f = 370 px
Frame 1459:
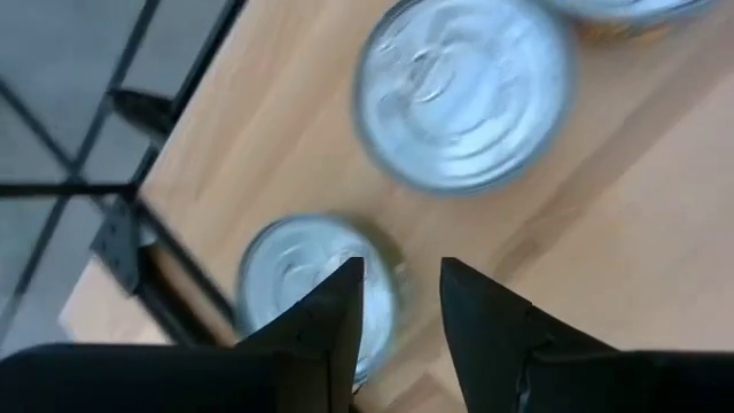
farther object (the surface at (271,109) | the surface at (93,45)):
The surface at (93,45).
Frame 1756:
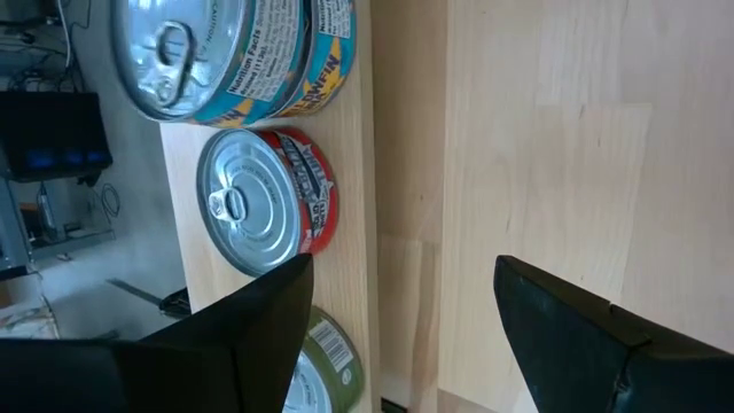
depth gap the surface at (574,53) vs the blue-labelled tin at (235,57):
3 centimetres.
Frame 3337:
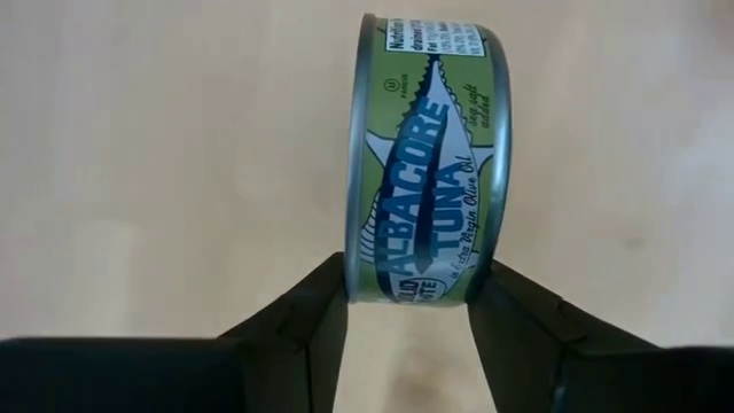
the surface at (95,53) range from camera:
17 centimetres.
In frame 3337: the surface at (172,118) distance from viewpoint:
17 centimetres.
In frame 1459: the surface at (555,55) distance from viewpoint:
13 centimetres.
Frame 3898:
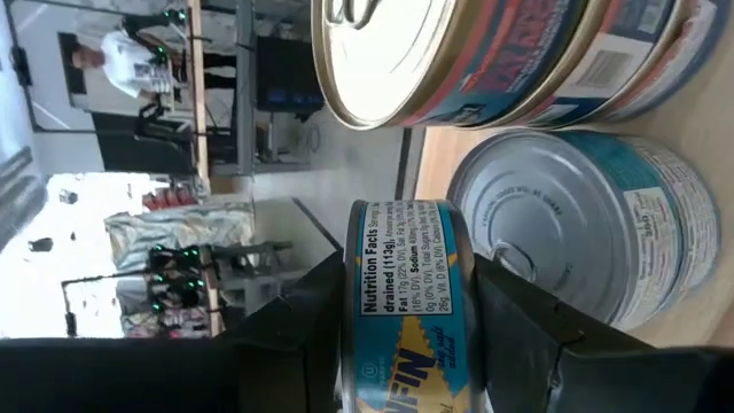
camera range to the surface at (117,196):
390 centimetres.
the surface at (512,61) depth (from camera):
9 centimetres.
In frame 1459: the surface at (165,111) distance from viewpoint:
26 centimetres.
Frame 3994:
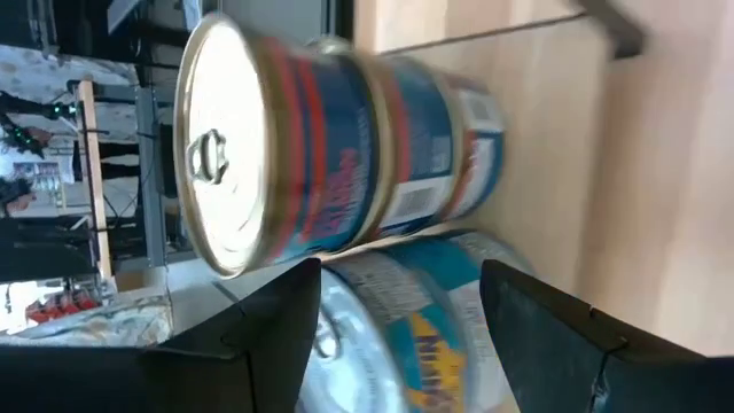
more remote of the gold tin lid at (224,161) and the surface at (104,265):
The surface at (104,265).
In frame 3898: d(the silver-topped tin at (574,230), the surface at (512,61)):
6 centimetres.
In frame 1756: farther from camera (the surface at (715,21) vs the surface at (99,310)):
The surface at (99,310).
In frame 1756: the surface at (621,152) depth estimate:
17 centimetres.
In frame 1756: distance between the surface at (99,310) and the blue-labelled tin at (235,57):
373 centimetres.
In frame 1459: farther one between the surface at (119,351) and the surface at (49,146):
The surface at (49,146).
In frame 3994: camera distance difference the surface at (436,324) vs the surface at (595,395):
7 centimetres.
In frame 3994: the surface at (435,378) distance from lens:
12 centimetres.
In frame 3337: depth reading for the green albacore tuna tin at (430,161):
8 centimetres.
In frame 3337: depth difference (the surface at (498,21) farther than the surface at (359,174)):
8 centimetres.
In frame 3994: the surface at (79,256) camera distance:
278 centimetres.
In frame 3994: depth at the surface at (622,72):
17 centimetres.
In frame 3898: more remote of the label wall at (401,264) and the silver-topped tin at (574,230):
The silver-topped tin.
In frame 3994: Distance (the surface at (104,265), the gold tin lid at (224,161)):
296 centimetres.
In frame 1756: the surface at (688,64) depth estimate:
15 centimetres.
